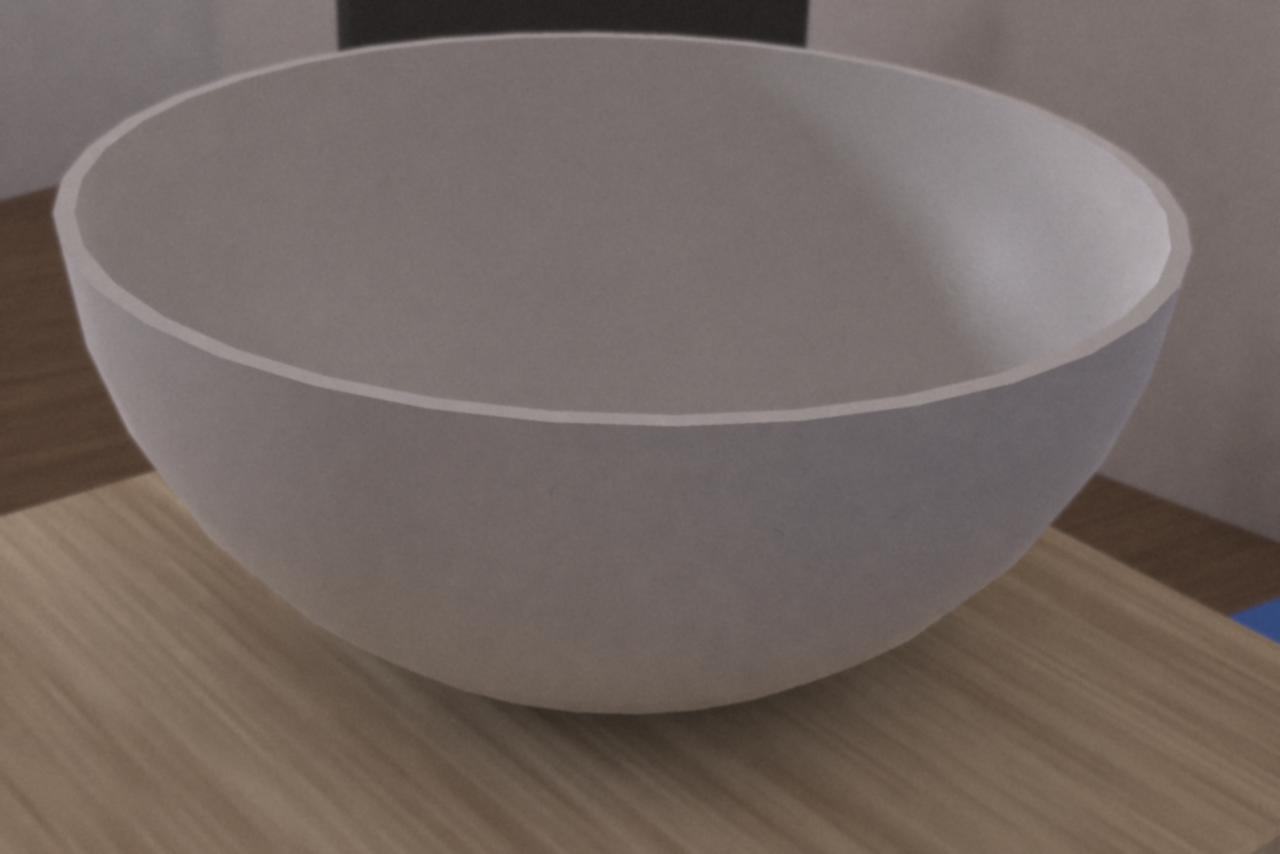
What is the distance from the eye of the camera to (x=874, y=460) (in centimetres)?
24.5

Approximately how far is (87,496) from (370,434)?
0.464 feet

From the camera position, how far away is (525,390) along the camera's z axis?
1.259 feet

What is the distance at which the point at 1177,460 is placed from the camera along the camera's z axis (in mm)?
2699

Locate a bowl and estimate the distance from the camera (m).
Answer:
[628,299], 0.392 m

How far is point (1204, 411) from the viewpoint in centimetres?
264.7

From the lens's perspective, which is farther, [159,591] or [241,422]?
[159,591]

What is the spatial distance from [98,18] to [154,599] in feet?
11.570

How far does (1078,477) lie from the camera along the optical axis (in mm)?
280

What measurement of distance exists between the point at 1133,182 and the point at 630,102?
0.108 m

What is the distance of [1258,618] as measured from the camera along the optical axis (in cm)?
92.1

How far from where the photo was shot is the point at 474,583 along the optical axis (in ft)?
0.835

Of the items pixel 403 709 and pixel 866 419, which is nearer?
pixel 866 419

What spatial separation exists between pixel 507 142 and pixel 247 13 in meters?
3.526

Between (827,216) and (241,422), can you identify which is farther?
(827,216)

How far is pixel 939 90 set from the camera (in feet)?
1.206

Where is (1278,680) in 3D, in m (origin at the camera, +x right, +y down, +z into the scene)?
(0.103, 0.041, 0.324)

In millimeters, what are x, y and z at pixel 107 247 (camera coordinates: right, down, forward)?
(-84, -28, 315)
